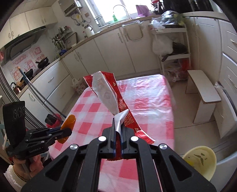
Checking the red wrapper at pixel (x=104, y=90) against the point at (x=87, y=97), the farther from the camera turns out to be the point at (x=87, y=97).
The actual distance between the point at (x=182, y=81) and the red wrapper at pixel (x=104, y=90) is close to 1071 millimetres.
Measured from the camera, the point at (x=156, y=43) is 678 millimetres away.
